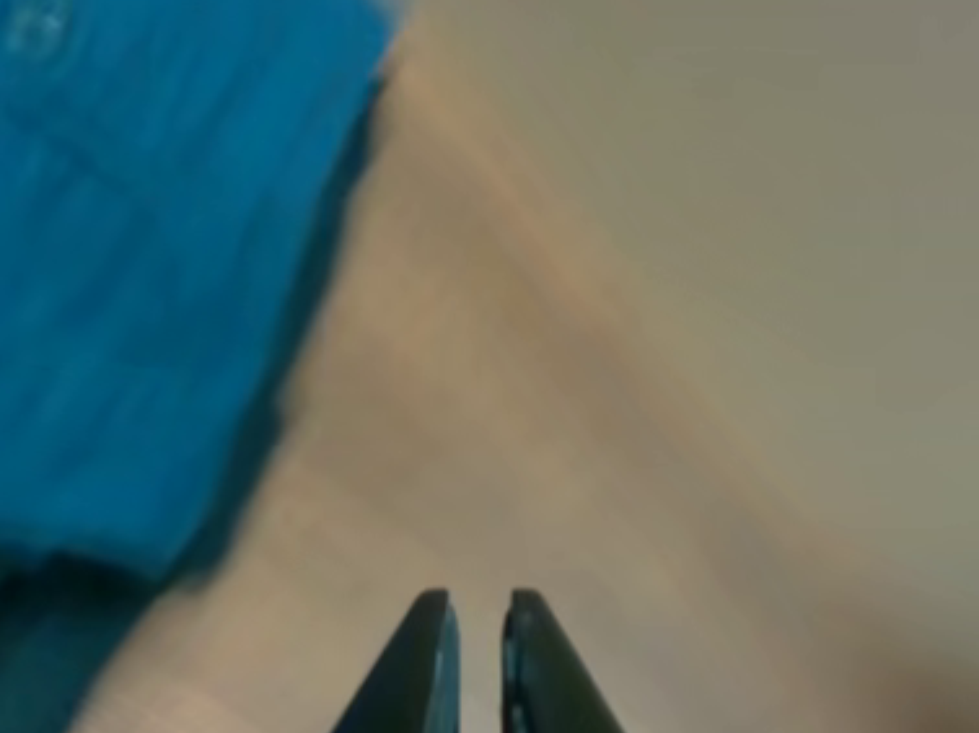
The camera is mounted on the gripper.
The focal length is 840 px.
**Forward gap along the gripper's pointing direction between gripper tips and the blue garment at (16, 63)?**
About 13.6 cm

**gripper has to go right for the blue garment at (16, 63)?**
No

